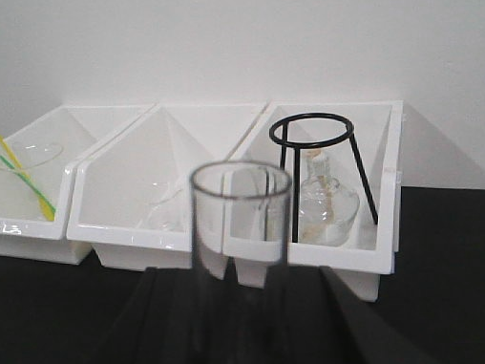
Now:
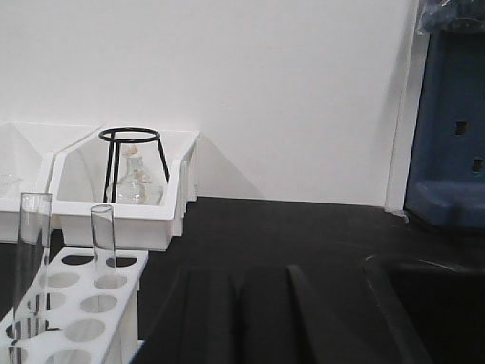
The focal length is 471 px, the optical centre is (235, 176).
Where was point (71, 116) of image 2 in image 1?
[229, 92]
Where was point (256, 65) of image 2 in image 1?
out of view
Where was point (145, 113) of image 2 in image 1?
[324, 81]
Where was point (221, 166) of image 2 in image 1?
[435, 146]
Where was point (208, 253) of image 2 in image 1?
[441, 308]
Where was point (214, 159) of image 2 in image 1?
[425, 136]
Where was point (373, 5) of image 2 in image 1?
out of view
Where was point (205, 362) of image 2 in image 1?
on the gripper
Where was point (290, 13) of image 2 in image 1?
out of view
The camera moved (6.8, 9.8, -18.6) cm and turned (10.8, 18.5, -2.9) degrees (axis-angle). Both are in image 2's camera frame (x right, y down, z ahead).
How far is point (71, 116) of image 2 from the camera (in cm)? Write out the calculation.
Same point in image 1: (229, 92)
Lens distortion: small
Corrected for the turn = (229, 92) rotated by (-10.8, -18.5, 2.9) degrees = (74, 176)
Shift in y = 176 - 116 = 60 px
Pixels from centre = 176 - 176 = 0 px
Depth = (focal length × move down - pixels from centre × move ahead) / shift = (471 × 9.8 - 0 × (-18.6)) / 60 = (4615.8 - 0) / 60 = 4615.8 / 60 = 76.9 cm
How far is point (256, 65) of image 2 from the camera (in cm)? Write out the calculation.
Same point in image 1: out of view, so can't triangulate
Estimated depth ≈ 73.0 cm
